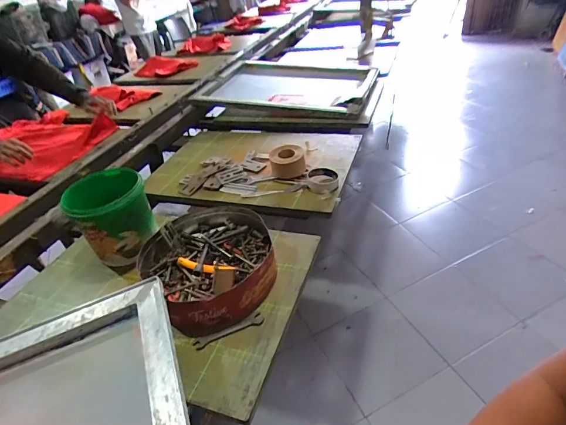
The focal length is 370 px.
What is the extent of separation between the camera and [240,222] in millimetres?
834

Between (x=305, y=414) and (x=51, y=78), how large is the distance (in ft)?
5.222

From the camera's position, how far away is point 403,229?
6.812ft

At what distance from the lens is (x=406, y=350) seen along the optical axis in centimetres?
154.6

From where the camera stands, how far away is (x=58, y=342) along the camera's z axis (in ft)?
1.900

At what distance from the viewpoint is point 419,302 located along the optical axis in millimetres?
1715

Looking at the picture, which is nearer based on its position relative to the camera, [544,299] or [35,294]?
[35,294]

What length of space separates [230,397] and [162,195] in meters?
0.662

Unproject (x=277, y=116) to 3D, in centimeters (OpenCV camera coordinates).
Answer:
(-2.0, -35.5, 137.1)

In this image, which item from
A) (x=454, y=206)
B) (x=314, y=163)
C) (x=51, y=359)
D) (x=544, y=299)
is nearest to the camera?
(x=51, y=359)

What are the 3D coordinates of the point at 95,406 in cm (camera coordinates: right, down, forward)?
(-26.0, 26.9, 51.4)

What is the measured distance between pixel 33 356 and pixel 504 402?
63.7 cm

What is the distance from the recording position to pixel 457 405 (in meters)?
1.361

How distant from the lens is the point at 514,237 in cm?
185.4

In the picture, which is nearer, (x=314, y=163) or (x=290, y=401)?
(x=314, y=163)

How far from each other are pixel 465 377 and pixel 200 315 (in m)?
1.264

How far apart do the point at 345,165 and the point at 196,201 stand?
0.426m

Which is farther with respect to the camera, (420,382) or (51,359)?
(420,382)

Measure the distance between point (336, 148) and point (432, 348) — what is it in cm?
98.6

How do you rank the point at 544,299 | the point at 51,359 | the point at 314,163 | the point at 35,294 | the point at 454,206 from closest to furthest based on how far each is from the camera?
the point at 51,359 → the point at 35,294 → the point at 314,163 → the point at 544,299 → the point at 454,206

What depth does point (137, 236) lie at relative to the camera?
80.3 centimetres

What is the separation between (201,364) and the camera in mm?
613

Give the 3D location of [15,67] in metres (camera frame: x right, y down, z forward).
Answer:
(-1.043, -0.566, 1.445)
